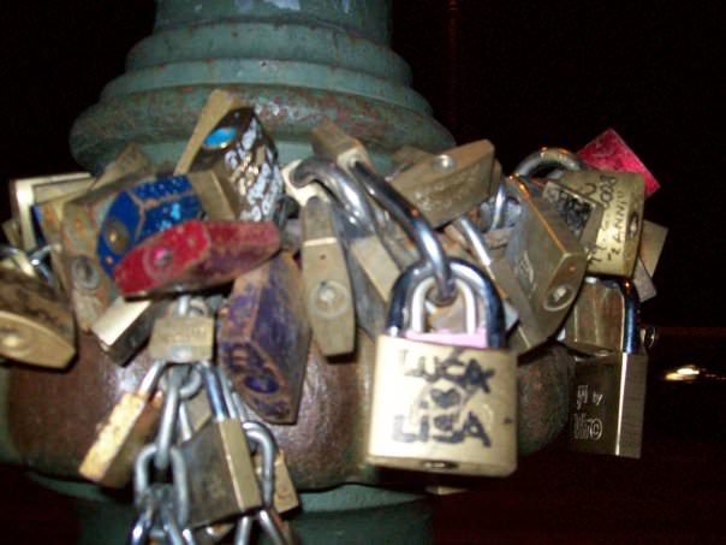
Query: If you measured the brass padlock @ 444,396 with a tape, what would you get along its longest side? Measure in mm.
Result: 65
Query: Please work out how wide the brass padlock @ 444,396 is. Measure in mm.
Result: 46
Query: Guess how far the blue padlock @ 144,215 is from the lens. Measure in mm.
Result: 355
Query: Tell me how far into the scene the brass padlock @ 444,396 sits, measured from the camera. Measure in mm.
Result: 356
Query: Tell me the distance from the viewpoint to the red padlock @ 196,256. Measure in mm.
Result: 334
